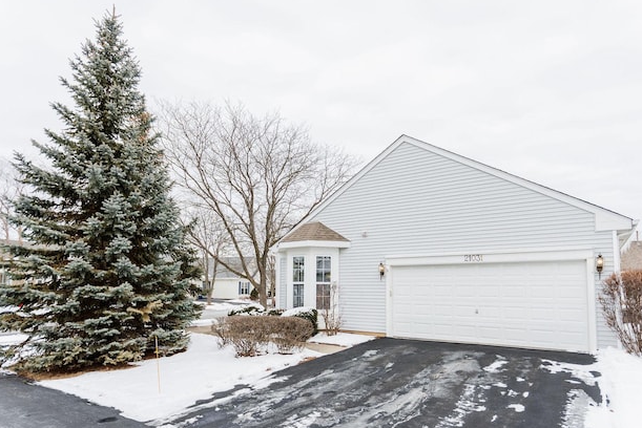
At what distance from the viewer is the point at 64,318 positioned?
27.9 feet

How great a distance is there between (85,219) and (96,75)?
3424mm

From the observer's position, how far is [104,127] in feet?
31.4

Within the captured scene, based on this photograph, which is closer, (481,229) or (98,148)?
(98,148)

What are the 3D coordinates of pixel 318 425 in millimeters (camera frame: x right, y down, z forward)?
(-25, 2688, 5088)

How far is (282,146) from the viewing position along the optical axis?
18714 millimetres

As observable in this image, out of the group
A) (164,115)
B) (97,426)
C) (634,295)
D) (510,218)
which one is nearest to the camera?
(97,426)

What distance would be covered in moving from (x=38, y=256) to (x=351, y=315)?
8.52 metres

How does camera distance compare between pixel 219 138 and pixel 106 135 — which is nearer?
pixel 106 135

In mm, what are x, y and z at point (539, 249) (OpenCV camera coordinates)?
(5491, 884, 9958)

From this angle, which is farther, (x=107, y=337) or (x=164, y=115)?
(x=164, y=115)

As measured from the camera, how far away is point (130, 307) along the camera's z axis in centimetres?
857

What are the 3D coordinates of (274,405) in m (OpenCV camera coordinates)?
(-0.68, 2.83, 5.93)

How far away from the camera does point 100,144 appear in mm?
9345

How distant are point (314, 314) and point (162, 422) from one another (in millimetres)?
6900

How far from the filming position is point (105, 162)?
917 centimetres

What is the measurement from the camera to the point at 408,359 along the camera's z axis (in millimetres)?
8843

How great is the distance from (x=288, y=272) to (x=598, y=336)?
28.1 feet

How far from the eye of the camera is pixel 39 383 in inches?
301

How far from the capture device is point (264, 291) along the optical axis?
756 inches

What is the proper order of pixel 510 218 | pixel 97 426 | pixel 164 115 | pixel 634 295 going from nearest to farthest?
pixel 97 426 → pixel 634 295 → pixel 510 218 → pixel 164 115

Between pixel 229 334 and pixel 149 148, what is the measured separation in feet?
16.7

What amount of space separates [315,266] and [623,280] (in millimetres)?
7933
